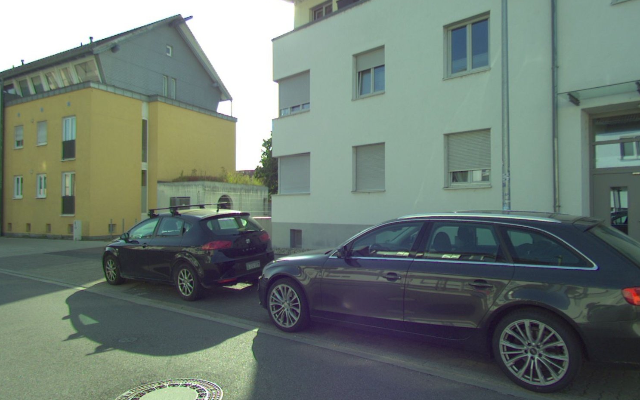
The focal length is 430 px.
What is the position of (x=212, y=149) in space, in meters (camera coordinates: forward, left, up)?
(27.44, 6.96, 3.17)

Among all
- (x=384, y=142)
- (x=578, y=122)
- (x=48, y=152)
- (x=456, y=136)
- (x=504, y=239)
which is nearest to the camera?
(x=504, y=239)

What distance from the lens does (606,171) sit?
921 centimetres

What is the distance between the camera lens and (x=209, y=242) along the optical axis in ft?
22.5

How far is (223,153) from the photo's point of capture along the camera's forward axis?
28.4m

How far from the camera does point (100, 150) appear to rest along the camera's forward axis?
21330 mm

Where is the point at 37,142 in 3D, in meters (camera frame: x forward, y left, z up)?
(23.06, 15.49, 3.10)

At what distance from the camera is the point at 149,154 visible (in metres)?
23.7

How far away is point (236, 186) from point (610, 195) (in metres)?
18.4

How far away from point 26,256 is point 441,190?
13293 millimetres

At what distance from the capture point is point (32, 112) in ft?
76.3

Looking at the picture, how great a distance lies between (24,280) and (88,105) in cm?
1401

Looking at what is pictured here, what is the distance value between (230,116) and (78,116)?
32.6 ft

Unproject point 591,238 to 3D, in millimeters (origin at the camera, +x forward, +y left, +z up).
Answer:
(3510, -2168, -299)

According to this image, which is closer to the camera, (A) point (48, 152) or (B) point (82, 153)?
(B) point (82, 153)

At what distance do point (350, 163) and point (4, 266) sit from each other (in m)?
10.3

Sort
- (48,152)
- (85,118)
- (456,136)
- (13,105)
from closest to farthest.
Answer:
1. (456,136)
2. (85,118)
3. (48,152)
4. (13,105)

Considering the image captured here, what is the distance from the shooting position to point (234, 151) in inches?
1157

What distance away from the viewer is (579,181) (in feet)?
29.4

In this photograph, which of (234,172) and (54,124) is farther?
(234,172)

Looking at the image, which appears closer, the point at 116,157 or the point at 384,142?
the point at 384,142

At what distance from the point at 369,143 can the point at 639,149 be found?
6390 mm

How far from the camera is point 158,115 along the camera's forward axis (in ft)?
77.5
